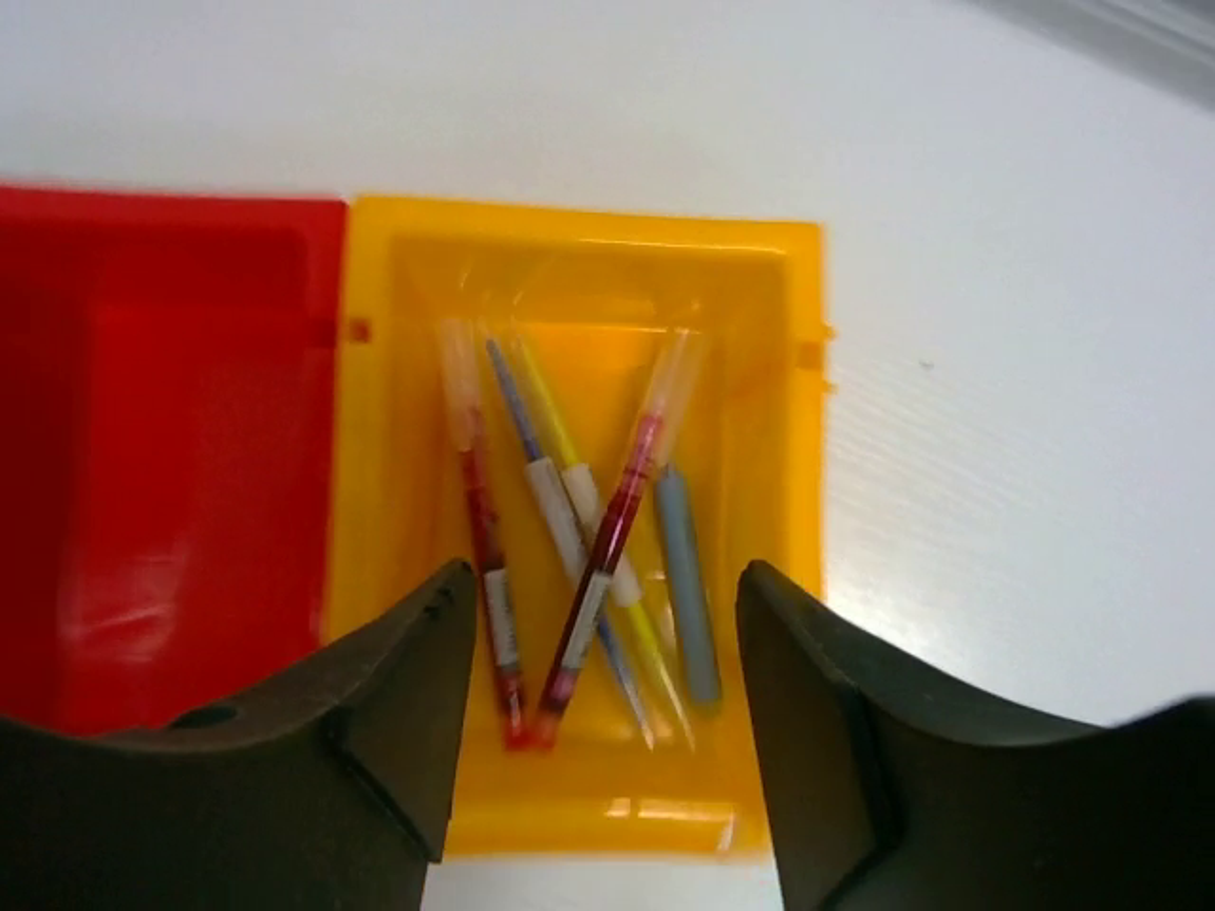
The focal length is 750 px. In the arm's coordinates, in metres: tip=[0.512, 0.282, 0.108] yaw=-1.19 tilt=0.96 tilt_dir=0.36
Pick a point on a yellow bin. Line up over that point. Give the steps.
Yellow bin: pixel (783, 380)
Where the gripper would land: (602, 566)
Gap right in the image ~ 0.047 m
Gap up in the image ~ 0.049 m
Image right, in the arm's axes = (cos(yaw), sin(yaw)) = (cos(-1.19), sin(-1.19)) = (0.372, -0.928)
Image up, in the arm's axes = (-sin(yaw), cos(yaw)) = (0.928, 0.372)
Move = gap right * image right + gap up * image up = 0.047 * (0.372, -0.928) + 0.049 * (0.928, 0.372) = (0.063, -0.025) m
New position = tip + move = (0.512, 0.282) + (0.063, -0.025) = (0.575, 0.257) m
Distance to move = sqrt(0.063**2 + (-0.025)**2) = 0.068 m
Lined up already (within 0.02 m)? 0.068 >= 0.02, so no
